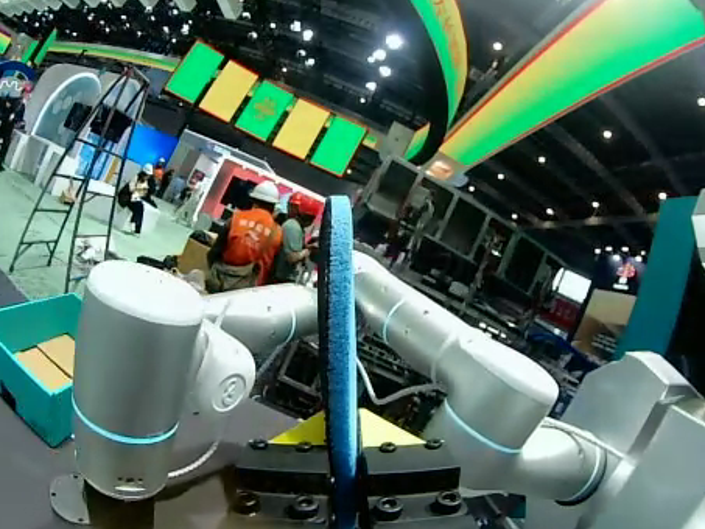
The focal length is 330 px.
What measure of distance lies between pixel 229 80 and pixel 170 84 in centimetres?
151.7

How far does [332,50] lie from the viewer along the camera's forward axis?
5746 millimetres

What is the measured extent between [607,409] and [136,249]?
4881mm

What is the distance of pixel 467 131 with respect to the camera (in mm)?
5319

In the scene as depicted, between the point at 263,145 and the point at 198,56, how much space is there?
3029 mm

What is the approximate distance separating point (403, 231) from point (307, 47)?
5.820m

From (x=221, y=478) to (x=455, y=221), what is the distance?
224.6cm

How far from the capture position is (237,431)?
79.0 cm

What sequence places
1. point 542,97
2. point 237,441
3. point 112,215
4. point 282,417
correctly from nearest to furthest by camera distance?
point 237,441 < point 282,417 < point 112,215 < point 542,97

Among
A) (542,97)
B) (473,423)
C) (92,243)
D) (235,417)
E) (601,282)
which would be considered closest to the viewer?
(473,423)

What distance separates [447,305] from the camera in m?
2.380

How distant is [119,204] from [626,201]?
949.2 centimetres

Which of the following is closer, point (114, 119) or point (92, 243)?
point (114, 119)

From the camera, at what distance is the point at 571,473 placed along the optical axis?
0.300 m

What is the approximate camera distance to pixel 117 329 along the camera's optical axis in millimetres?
166

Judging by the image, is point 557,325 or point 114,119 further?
point 557,325

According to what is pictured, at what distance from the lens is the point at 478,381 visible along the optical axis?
12.87 inches

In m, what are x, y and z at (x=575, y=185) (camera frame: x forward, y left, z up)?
(5.928, -4.862, 1.843)

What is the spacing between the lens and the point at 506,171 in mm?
6755

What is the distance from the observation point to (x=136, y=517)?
351 mm

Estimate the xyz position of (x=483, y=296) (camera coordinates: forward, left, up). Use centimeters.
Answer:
(257.8, -108.3, -25.3)

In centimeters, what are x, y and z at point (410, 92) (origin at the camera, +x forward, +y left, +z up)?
(606.5, -114.7, 356.0)
